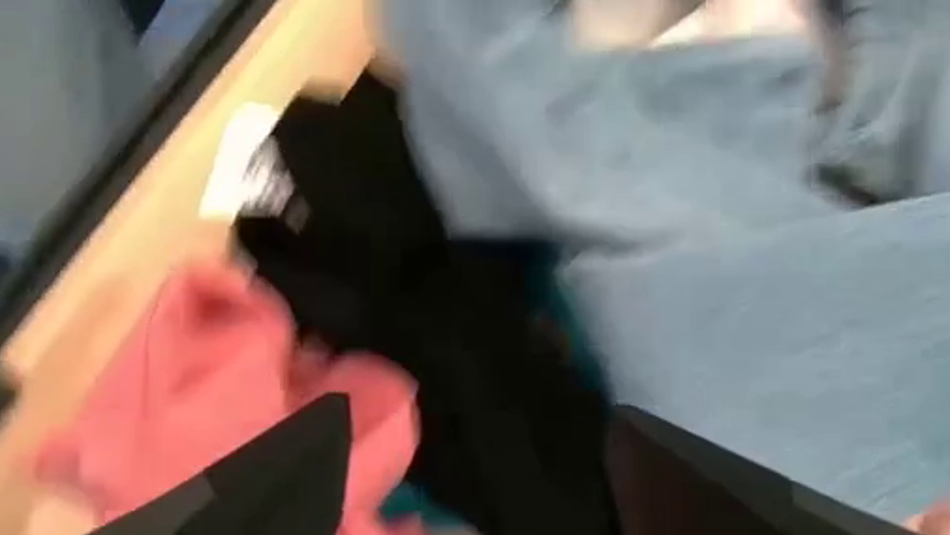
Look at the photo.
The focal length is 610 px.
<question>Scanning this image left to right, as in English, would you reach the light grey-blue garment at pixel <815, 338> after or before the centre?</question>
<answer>After</answer>
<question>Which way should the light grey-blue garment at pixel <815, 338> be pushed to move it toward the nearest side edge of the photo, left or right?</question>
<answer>Right</answer>
